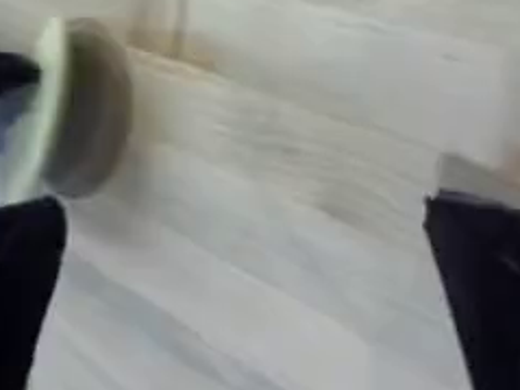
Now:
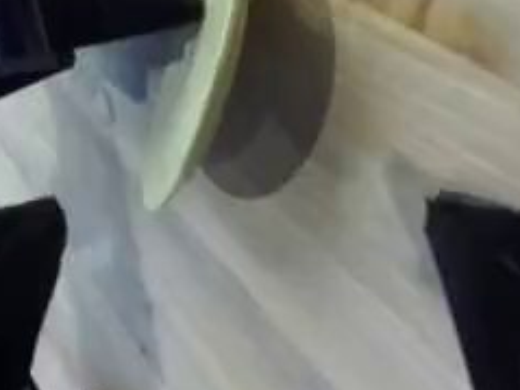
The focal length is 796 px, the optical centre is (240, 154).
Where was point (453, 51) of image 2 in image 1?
[197, 66]
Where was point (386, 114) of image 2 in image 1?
[165, 114]
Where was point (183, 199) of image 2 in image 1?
hidden
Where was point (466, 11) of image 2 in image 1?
[203, 43]
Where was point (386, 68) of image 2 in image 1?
[162, 86]
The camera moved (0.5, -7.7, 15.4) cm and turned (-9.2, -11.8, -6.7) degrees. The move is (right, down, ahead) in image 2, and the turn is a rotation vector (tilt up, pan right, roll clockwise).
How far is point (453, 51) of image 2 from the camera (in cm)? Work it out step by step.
Same point in image 1: (197, 66)
Lens distortion: small
Without the rotation = (197, 66) rotated by (9.2, 11.8, 6.7) degrees = (382, -64)
Disparity in y = -64 - 51 = -115 px
Pixels from centre = -64 - 154 = -218 px
Depth = (focal length * move down - pixels from centre * move ahead) / disparity = (796 * (-7.7) - (-218) * 15.4) / (-115) = (-6129.2 - (-3357.2)) / (-115) = -2772 / (-115) = 24.1 cm
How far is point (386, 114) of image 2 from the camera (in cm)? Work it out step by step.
Same point in image 1: (165, 114)
Lens distortion: small
Without the rotation = (165, 114) rotated by (9.2, 11.8, 6.7) degrees = (343, -16)
Disparity in y = -16 - 114 = -130 px
Pixels from centre = -16 - 154 = -170 px
Depth = (focal length * move down - pixels from centre * move ahead) / disparity = (796 * (-7.7) - (-170) * 15.4) / (-130) = (-6129.2 - (-2618)) / (-130) = -3511.2 / (-130) = 27.0 cm
